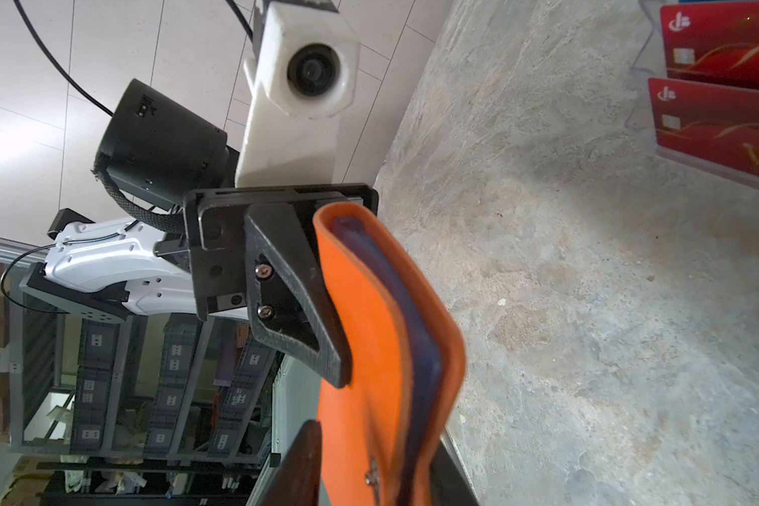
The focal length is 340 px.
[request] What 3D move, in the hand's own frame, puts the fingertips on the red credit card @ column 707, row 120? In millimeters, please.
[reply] right: 186 millimeters, up: 63 millimeters, forward: 125 millimeters
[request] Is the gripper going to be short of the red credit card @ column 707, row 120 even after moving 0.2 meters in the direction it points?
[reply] no
